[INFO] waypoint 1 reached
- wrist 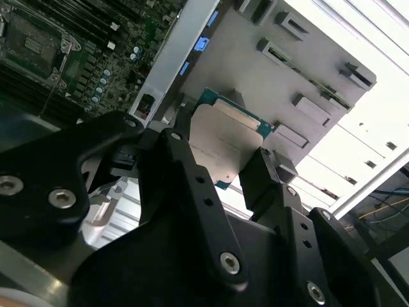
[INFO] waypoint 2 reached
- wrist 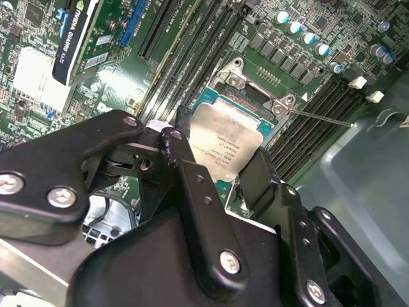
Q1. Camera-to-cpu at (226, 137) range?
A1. The estimated depth of the cpu at (226, 137) from the camera is 14.2 cm.

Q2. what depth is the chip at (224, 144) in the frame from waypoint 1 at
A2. As far as I can tell, the chip at (224, 144) in the frame from waypoint 1 is 14.4 cm from the camera.

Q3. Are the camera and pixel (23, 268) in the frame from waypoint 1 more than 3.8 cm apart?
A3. yes

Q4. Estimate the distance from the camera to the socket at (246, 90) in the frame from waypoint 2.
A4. The z-distance from the camera to the socket at (246, 90) in the frame from waypoint 2 is 21.7 cm.

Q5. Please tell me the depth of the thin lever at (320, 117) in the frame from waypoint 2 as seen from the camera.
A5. The scene depth at the thin lever at (320, 117) in the frame from waypoint 2 is 19.4 cm.

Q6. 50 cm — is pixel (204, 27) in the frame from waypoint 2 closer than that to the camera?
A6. yes

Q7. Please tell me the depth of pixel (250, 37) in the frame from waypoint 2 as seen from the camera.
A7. The picture puts pixel (250, 37) in the frame from waypoint 2 at a depth of 19.9 cm.

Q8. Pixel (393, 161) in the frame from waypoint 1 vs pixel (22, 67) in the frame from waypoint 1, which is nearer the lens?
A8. Comparing pixel (393, 161) in the frame from waypoint 1 with pixel (22, 67) in the frame from waypoint 1, the nearer to the camera is pixel (22, 67) in the frame from waypoint 1.

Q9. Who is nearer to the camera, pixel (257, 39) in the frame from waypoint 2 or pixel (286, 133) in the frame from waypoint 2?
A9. Between pixel (257, 39) in the frame from waypoint 2 and pixel (286, 133) in the frame from waypoint 2, the one that comes first in depth is pixel (257, 39) in the frame from waypoint 2.

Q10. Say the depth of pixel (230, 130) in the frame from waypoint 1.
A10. The z-distance from the camera to pixel (230, 130) in the frame from waypoint 1 is 13.9 cm.

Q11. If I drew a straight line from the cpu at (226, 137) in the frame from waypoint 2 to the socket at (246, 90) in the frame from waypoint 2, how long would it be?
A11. The 3D distance between the cpu at (226, 137) in the frame from waypoint 2 and the socket at (246, 90) in the frame from waypoint 2 comes to 9.1 cm.

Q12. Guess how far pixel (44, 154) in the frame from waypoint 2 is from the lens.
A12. The estimated depth of pixel (44, 154) in the frame from waypoint 2 from the camera is 6.8 cm.

